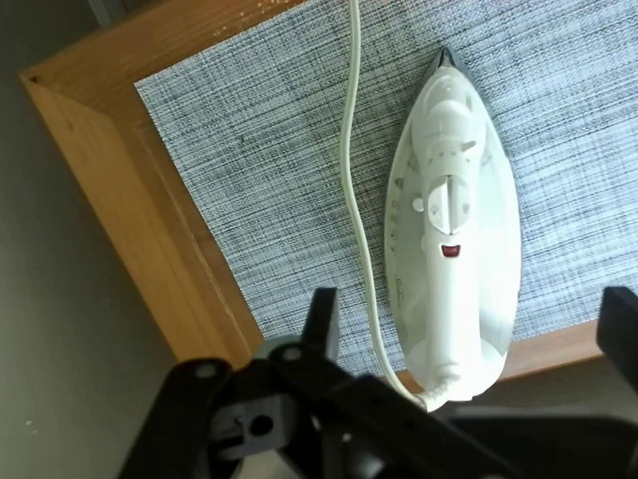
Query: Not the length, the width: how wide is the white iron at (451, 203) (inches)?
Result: 4.2in
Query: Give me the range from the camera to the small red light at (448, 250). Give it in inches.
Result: 12.0in
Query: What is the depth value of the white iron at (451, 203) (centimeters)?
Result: 29.2cm
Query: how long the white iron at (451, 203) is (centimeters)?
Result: 25.2cm
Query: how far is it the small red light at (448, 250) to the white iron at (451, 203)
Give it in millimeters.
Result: 31mm
